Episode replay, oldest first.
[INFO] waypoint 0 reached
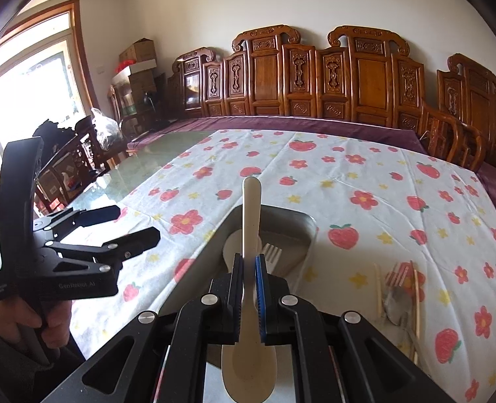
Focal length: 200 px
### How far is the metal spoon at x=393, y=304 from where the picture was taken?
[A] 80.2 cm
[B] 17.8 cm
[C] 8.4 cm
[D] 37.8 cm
[B]

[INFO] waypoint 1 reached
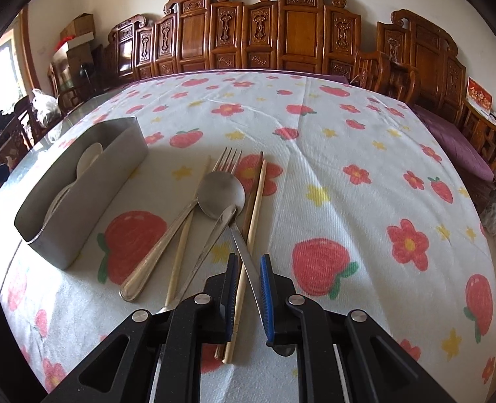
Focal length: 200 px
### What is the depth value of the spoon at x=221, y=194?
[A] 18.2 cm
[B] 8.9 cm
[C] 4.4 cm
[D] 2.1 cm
[A]

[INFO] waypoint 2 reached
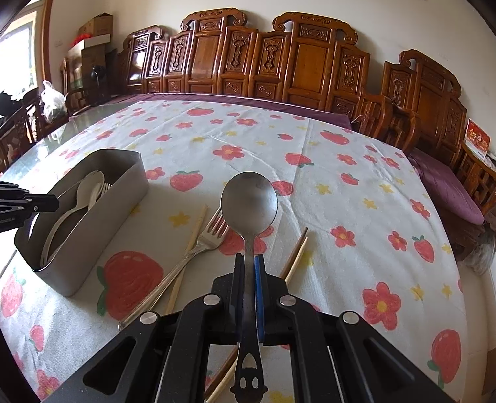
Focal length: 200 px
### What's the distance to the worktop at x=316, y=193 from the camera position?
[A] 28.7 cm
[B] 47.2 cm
[A]

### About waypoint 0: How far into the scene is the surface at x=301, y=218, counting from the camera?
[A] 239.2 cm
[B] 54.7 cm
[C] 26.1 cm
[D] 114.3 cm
[C]

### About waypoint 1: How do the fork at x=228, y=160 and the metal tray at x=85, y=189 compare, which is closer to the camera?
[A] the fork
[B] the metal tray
[B]

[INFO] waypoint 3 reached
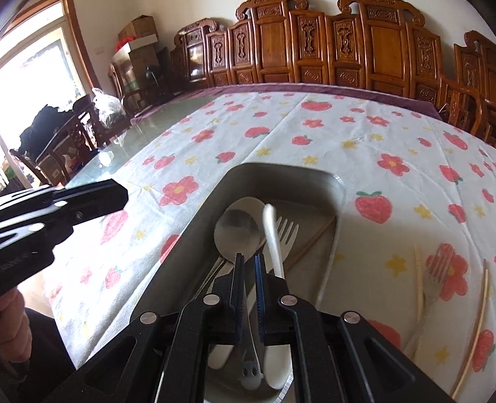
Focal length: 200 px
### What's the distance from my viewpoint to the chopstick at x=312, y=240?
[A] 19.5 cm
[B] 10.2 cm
[A]

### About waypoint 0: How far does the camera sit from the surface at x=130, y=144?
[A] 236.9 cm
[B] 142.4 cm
[B]

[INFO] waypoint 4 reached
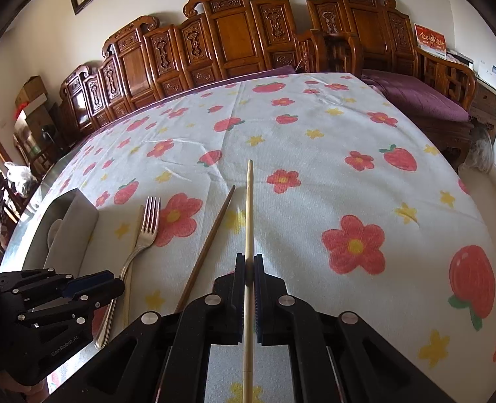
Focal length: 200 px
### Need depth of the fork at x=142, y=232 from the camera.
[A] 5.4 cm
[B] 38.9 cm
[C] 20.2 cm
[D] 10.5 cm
[C]

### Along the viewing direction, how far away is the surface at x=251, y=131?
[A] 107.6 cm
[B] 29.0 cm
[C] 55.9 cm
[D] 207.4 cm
[B]

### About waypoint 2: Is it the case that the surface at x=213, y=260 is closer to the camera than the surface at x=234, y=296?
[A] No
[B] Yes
[A]

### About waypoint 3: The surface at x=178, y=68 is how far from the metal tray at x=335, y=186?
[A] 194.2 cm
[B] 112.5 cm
[A]

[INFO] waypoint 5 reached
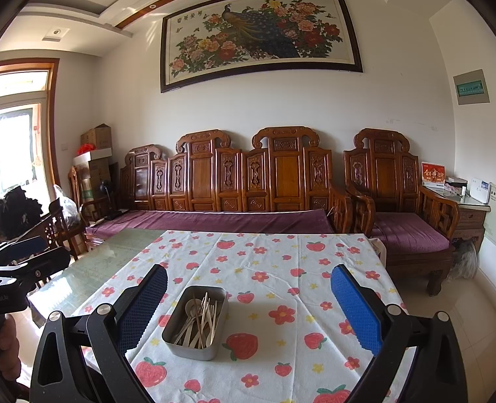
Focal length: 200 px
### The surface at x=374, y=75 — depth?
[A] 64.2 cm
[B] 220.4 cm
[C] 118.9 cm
[C]

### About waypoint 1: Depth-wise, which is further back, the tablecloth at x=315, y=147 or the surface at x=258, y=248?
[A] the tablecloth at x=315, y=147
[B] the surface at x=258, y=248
[A]

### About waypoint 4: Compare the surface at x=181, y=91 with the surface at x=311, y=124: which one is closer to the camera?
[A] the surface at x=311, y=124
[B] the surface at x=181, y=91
[A]

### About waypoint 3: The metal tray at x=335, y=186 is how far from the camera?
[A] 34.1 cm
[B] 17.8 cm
[B]

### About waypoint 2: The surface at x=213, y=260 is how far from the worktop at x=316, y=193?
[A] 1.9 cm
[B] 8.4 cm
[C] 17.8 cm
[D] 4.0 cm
[C]

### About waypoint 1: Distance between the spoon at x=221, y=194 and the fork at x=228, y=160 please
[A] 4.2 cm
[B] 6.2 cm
[B]

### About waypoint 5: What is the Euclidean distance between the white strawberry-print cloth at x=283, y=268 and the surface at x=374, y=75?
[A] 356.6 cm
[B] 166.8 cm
[B]

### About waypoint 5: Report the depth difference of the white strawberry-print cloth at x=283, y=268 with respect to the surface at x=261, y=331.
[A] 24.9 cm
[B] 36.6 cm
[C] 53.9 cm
[A]

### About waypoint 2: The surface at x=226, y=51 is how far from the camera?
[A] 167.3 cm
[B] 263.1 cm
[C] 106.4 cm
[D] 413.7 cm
[C]

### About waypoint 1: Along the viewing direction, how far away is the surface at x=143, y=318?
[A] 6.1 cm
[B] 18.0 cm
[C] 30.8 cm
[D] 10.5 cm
[A]

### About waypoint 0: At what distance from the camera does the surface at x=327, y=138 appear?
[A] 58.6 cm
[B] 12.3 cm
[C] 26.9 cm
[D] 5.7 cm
[A]

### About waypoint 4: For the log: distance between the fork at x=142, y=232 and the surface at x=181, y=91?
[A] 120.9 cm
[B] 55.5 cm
[A]

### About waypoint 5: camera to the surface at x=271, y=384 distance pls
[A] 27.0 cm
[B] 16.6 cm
[A]

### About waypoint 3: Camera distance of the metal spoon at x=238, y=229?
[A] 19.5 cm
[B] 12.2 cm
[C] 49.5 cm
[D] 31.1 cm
[A]

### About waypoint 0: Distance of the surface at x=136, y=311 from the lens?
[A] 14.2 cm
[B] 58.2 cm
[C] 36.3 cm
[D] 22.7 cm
[D]

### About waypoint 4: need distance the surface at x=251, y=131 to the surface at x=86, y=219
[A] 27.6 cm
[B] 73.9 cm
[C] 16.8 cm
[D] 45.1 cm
[A]

